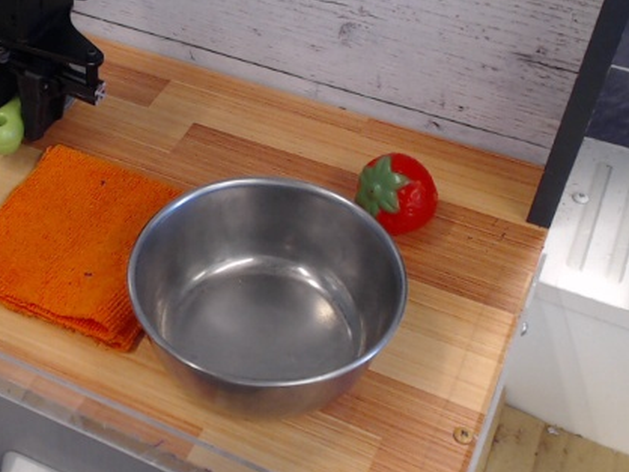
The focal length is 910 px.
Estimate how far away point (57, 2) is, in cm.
47.5
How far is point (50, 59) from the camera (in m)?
0.474
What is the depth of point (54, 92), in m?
0.485
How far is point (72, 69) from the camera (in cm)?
48.1
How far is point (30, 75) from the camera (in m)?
0.472
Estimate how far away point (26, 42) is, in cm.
46.3
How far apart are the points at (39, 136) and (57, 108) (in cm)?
2.2
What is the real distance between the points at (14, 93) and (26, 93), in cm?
4.4
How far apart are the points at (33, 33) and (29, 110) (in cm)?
4.5
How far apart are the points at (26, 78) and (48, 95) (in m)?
0.014
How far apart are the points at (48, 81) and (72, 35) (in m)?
0.027
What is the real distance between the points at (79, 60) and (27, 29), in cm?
3.0
